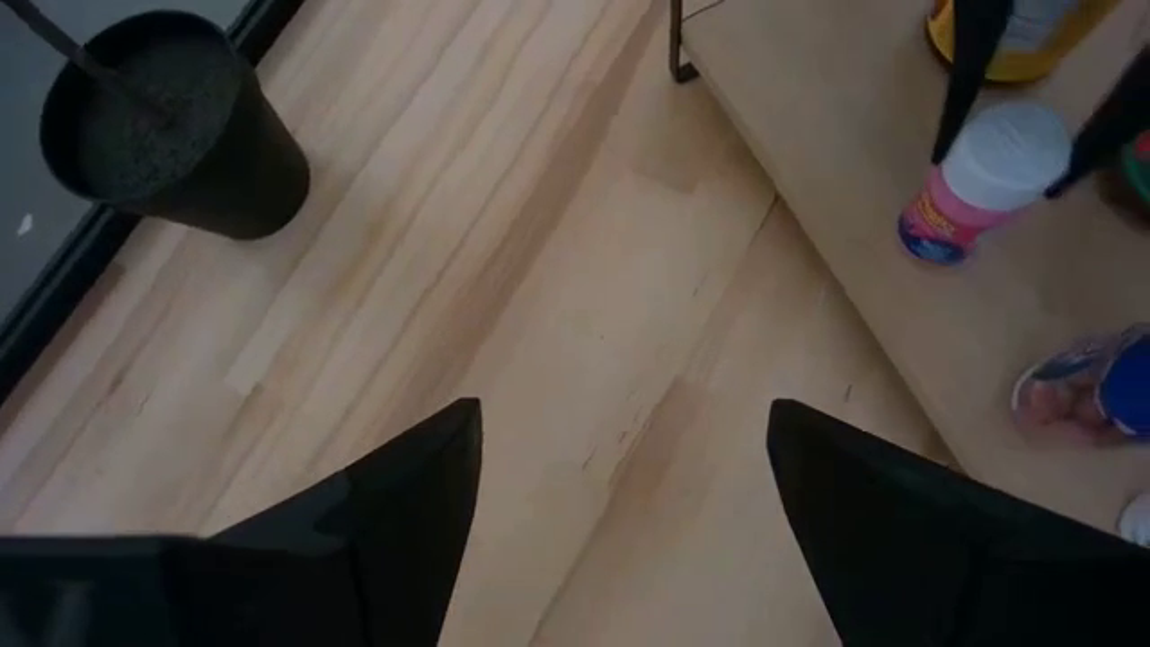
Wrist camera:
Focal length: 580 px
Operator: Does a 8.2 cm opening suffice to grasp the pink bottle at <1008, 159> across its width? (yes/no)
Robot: Yes
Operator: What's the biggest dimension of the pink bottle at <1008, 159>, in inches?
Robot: That's around 3.2 in.
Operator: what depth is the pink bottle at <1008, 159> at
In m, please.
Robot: Estimated at 0.221 m.
